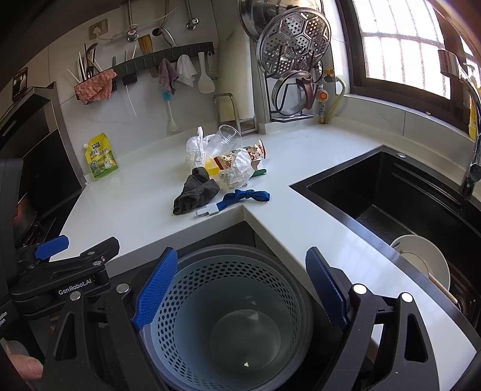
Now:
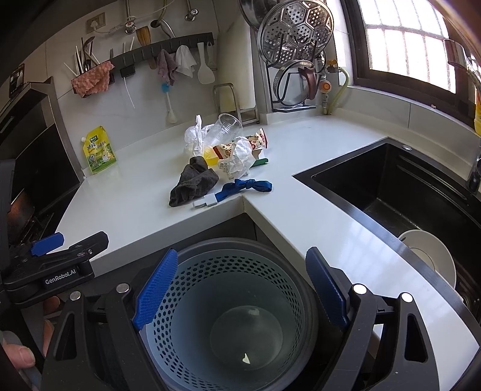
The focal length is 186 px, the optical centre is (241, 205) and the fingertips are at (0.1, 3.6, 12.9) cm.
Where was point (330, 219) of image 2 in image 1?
[326, 227]
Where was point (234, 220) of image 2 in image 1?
[234, 228]
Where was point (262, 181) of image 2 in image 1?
[260, 192]
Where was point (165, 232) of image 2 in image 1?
[169, 238]
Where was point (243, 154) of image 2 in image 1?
[242, 165]
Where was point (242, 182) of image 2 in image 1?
[242, 192]
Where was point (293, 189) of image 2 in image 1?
[290, 199]
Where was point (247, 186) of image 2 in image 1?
[247, 196]
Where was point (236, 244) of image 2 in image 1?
[236, 251]
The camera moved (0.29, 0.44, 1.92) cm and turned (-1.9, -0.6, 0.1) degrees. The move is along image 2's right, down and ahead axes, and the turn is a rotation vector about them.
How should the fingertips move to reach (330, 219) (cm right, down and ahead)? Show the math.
In image 1: (326, 227)
Lens distortion: small
With the camera's turn undone = (326, 227) rotated by (1.9, 0.6, -0.1) degrees = (328, 221)
Shift in x = 328 - 330 = -2 px, too small to triangulate
Depth by eye ≈ 22.0 cm
Right of the camera ≈ 11.6 cm
Down from the camera ≈ 1.8 cm
From the fingertips = (right, down, depth) - fingertips = (11.6, 1.8, 22.0) - (0.1, 3.6, 12.9) = (11.5, -1.8, 9.1) cm
Is that point where the fingertips would close? no
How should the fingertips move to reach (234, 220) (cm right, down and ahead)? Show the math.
In image 1: (234, 228)
Lens distortion: small
With the camera's turn undone = (234, 228) rotated by (1.9, 0.6, -0.1) degrees = (236, 222)
Shift in x = 236 - 234 = 2 px, too small to triangulate
Depth by eye ≈ 31.7 cm
Right of the camera = (x - centre x) × depth / focal length = (234 - 241) × 31.7 / 186 = -1.2 cm
Down from the camera = (y - centre y) × depth / focal length = (220 - 205) × 31.7 / 186 = 2.6 cm
From the fingertips = (right, down, depth) - fingertips = (-1.2, 2.6, 31.7) - (0.1, 3.6, 12.9) = (-1.3, -1.0, 18.8) cm
Is that point where the fingertips would close? no
